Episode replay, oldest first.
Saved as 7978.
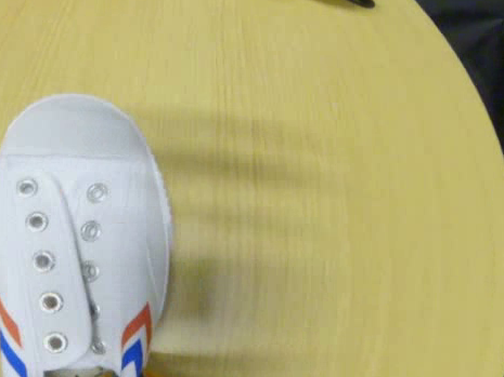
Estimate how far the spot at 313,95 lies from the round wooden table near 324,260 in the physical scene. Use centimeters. Approx. 13.1 cm
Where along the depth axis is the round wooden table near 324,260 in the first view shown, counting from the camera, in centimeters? Approx. 19.3 cm
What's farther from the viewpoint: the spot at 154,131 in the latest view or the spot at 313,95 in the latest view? The spot at 313,95 in the latest view
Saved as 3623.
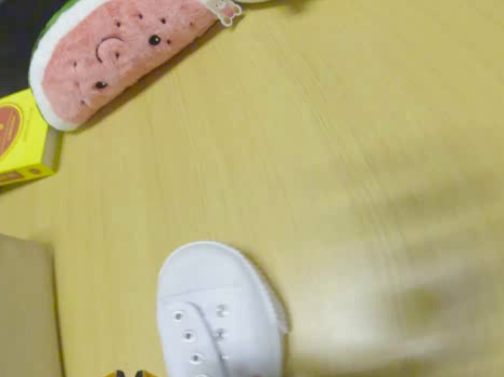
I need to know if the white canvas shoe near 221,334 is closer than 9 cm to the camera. No
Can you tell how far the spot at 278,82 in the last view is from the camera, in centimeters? Approx. 31.8 cm
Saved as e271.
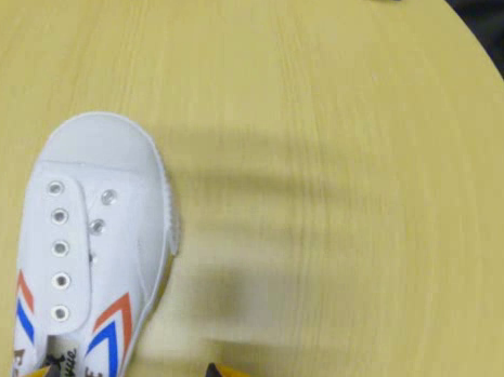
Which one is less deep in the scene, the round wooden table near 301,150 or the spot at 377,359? The spot at 377,359
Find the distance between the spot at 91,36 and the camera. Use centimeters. Approx. 25.4 cm
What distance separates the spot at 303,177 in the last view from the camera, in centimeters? Approx. 22.0 cm
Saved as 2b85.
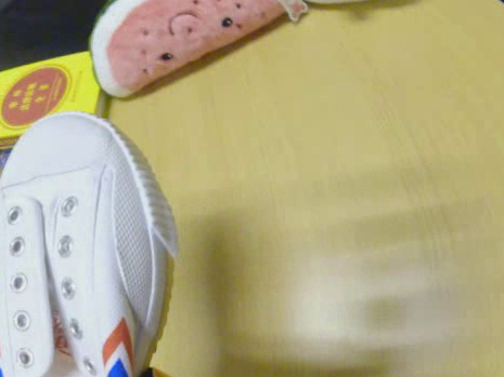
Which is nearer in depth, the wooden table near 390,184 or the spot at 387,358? The spot at 387,358
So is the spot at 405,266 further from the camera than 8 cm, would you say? Yes
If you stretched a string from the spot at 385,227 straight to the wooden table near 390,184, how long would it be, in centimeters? Approx. 3.2 cm
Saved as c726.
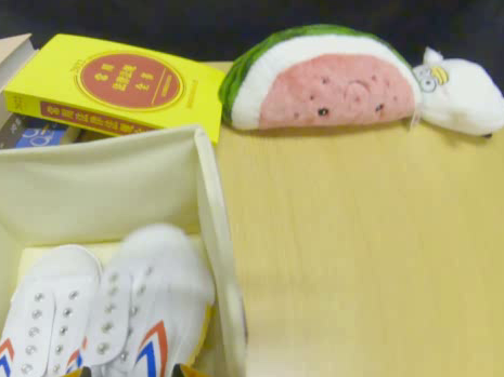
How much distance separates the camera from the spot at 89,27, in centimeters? Approx. 49.8 cm
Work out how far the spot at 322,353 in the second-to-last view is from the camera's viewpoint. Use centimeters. Approx. 17.6 cm
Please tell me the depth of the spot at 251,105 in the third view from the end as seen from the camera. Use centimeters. Approx. 23.9 cm
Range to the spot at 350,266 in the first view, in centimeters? Approx. 19.7 cm
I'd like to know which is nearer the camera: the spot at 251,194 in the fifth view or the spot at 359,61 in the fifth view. The spot at 251,194 in the fifth view
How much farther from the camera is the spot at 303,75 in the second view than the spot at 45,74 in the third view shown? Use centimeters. 7.7 cm
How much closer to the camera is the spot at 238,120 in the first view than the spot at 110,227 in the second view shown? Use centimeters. 12.2 cm
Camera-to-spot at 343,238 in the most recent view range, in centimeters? Approx. 22.3 cm
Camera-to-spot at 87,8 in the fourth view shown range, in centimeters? Approx. 49.2 cm
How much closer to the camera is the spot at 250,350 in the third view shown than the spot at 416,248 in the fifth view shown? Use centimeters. 5.3 cm
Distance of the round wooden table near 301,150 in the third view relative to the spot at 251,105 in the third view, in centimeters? Approx. 5.0 cm
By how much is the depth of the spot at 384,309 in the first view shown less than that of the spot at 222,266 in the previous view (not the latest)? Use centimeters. 3.2 cm
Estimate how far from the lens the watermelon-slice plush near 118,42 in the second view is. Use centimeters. Approx. 33.3 cm
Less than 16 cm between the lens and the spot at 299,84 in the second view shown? No
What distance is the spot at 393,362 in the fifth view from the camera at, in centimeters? Approx. 16.5 cm
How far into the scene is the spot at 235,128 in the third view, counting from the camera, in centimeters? Approx. 22.8 cm
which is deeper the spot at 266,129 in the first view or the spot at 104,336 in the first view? The spot at 266,129 in the first view
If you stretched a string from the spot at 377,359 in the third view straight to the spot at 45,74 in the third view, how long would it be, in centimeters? Approx. 33.3 cm
